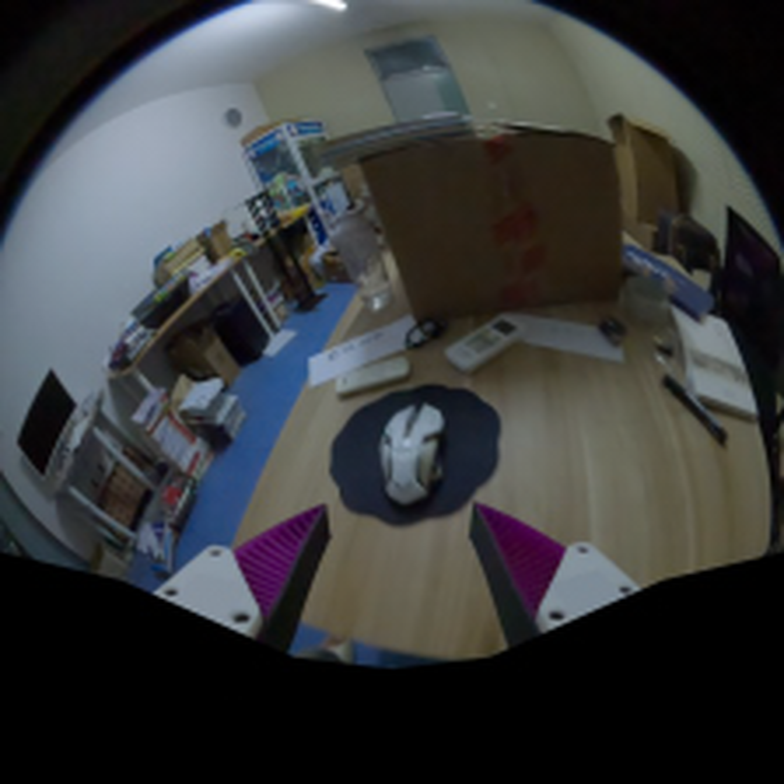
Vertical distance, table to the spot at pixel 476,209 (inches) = 7.5
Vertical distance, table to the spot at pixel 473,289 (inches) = 2.1
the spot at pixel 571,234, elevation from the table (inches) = 5.4
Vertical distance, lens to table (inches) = 12.1
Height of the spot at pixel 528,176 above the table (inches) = 9.4
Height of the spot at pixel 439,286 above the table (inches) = 2.8
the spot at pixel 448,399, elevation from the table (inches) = 0.0
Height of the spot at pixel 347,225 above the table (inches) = 7.6
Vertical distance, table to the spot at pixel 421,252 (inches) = 5.4
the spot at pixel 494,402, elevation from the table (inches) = 0.0
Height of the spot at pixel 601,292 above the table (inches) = 0.7
